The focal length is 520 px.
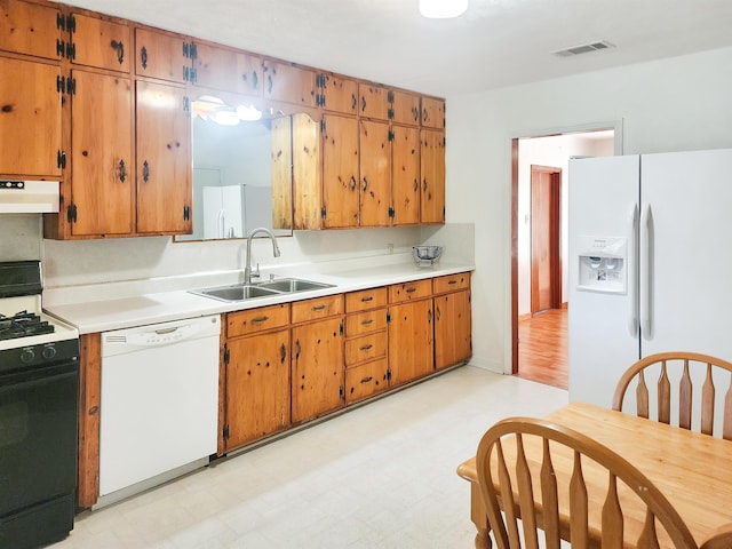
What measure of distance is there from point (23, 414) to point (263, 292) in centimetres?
170

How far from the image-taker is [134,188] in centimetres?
285

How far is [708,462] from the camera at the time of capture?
1.45 m

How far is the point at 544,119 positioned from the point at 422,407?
8.07 ft

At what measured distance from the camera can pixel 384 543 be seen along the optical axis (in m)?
2.25

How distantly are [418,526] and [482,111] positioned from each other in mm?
3457

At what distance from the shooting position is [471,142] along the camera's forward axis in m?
4.65

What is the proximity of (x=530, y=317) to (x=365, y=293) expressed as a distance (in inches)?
151

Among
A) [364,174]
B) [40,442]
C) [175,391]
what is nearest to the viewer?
[40,442]

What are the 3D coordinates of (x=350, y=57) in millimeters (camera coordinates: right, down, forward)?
(-103, -1441, 3475)

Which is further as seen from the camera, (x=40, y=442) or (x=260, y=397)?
(x=260, y=397)

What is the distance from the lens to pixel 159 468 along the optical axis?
8.68ft

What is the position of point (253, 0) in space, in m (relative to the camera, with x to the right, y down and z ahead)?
(-0.55, -1.33, 2.53)

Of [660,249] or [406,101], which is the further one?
[406,101]

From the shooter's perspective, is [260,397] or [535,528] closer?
[535,528]

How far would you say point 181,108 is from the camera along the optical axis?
9.90 ft

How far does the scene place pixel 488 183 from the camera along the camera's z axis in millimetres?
4559

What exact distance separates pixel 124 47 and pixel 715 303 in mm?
3429

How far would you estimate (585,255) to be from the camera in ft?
10.5

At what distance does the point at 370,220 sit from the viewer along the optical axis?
4223 mm

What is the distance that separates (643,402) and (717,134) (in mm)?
2394

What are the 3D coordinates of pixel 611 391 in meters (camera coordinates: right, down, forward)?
(1.48, 0.71, 3.14)

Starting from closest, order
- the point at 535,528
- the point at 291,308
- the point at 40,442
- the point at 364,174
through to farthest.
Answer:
the point at 535,528 → the point at 40,442 → the point at 291,308 → the point at 364,174
